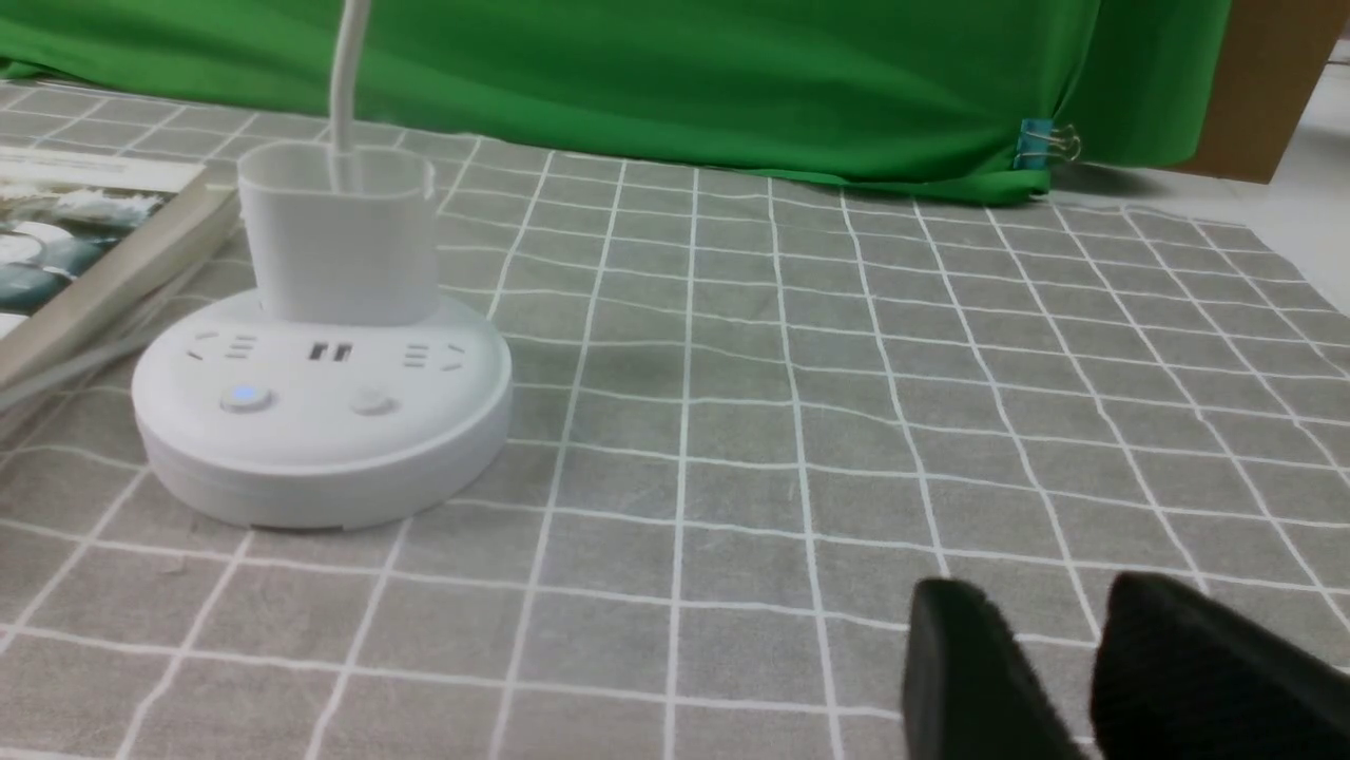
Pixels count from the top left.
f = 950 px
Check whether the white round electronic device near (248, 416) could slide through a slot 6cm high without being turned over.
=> yep
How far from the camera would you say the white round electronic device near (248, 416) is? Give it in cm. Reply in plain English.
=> 33.1cm from the camera.
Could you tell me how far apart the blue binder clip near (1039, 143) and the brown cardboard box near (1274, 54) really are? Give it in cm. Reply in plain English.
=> About 22.8cm.
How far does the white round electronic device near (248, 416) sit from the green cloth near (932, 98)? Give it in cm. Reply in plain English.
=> It comes to 49.8cm.
